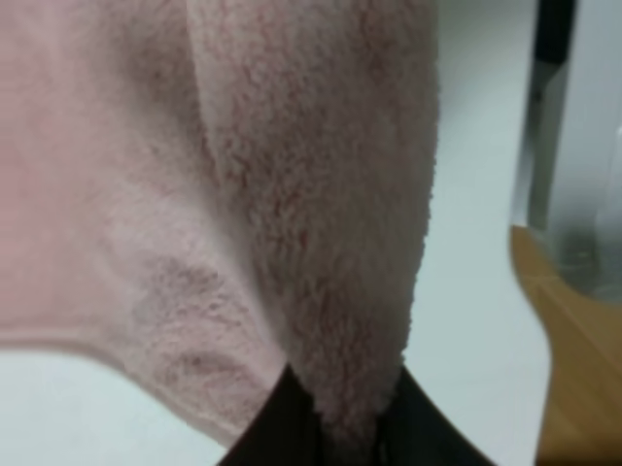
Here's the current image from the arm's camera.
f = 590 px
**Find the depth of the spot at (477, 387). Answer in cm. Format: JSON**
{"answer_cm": 24.4}

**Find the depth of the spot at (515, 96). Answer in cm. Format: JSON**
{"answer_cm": 19.9}

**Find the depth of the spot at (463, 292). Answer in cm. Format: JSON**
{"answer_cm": 22.7}

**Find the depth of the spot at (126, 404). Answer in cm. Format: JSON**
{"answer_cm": 23.9}

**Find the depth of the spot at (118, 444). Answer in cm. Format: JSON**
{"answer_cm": 24.7}

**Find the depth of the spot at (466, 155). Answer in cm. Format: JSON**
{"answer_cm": 20.6}

